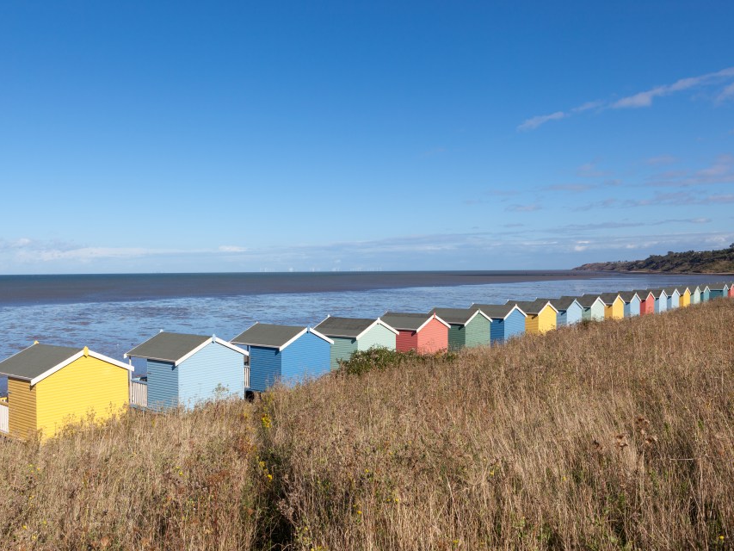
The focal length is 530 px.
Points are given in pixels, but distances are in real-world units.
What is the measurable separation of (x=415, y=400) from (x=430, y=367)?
7.19 metres

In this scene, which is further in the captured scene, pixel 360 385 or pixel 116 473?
pixel 360 385

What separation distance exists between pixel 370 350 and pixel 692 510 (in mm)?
18260

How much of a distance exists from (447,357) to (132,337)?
120 feet

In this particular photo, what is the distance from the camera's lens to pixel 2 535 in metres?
4.54

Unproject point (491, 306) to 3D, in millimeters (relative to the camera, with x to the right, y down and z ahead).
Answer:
(7733, 1970, 32854)

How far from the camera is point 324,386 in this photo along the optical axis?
44.2ft

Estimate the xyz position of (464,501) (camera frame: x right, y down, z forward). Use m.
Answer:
(0.91, 2.13, 4.98)

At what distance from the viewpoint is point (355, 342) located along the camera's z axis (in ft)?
81.7

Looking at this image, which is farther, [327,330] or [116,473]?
[327,330]

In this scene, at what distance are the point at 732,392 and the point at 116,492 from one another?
26.0 ft

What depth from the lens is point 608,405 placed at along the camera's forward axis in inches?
304

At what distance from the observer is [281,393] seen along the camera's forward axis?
12.9 metres

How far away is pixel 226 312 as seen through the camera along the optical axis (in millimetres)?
70930

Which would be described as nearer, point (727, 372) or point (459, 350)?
point (727, 372)

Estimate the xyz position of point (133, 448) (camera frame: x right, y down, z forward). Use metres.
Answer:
(-3.44, 2.55, 7.69)

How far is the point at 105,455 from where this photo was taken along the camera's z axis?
717 centimetres

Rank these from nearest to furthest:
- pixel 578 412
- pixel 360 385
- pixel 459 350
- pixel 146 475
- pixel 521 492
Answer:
pixel 521 492, pixel 146 475, pixel 578 412, pixel 360 385, pixel 459 350

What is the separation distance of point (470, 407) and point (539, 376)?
252 cm

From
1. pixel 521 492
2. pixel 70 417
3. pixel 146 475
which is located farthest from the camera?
pixel 70 417

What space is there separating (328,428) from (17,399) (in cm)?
1617

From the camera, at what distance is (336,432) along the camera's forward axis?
6.37 meters

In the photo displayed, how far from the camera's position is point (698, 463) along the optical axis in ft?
17.1
